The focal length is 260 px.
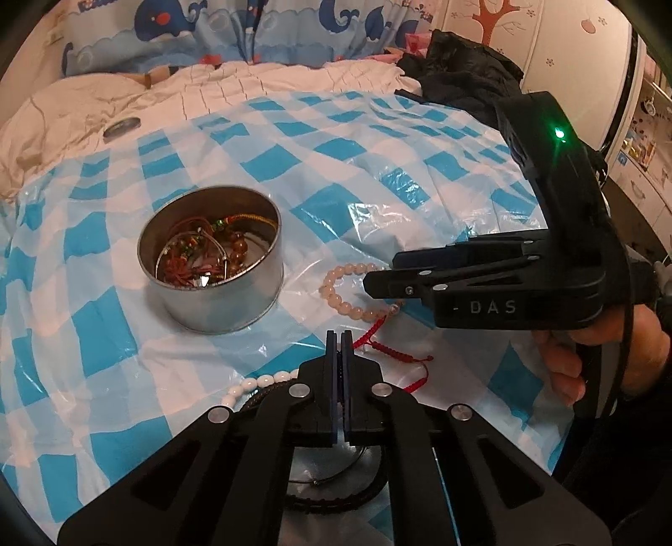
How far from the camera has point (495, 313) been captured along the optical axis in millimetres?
89

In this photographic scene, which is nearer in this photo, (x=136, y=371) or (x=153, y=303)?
(x=136, y=371)

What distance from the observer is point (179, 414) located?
0.113 meters

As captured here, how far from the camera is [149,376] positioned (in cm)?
12.4

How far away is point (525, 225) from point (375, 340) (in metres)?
0.240

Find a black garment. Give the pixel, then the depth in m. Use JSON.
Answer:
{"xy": [462, 80], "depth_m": 0.583}

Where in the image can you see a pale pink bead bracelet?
[336, 290]

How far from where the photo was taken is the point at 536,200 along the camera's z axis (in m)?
0.310

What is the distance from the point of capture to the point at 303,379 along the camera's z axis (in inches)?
3.41

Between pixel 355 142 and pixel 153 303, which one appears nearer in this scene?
pixel 153 303

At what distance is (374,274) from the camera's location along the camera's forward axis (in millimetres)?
164

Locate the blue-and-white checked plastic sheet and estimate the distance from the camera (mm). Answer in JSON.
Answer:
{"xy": [378, 160], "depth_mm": 302}

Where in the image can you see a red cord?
(395,353)

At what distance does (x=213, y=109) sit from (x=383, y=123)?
37.8 cm

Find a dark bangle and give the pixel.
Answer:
[336,502]

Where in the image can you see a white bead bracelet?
(256, 383)

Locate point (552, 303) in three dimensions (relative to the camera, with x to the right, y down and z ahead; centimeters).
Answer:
(8.5, 1.2, 7.4)

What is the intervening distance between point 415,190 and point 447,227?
0.199 ft

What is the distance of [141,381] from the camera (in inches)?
4.72

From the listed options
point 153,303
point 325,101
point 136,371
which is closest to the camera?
point 136,371

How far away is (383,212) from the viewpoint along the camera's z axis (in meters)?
0.225

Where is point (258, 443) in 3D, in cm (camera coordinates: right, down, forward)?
(-2.0, 4.4, 5.4)

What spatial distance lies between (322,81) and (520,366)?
0.841 meters
